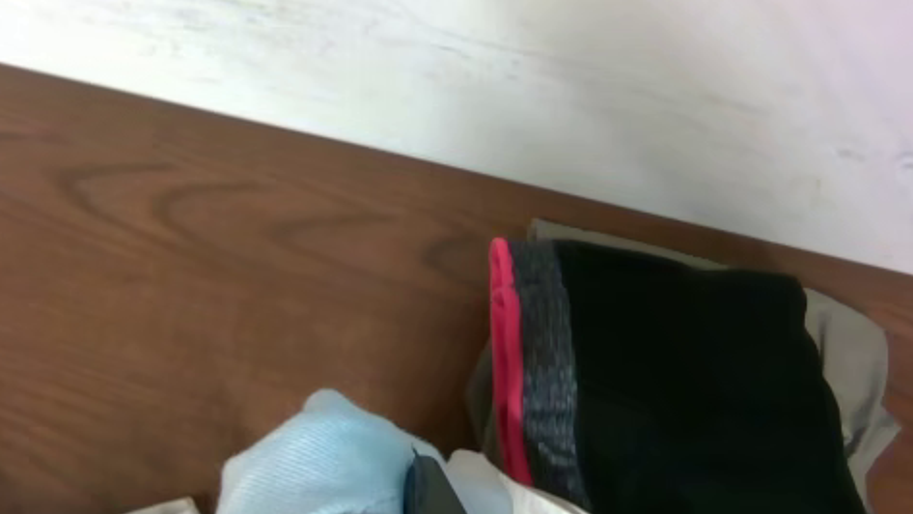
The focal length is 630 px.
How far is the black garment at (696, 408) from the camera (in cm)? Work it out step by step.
Real size ≈ 22.3 cm
Endpoints: (523, 397), (837, 417)
Apparent size = √((837 - 523)² + (417 - 397)²) = 315 px
Distance from the camera = focal length × real size / apparent size = 630 × 22.3 / 315 = 44.6 cm
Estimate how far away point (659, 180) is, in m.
0.530
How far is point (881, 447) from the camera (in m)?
0.457
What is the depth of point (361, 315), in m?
0.524
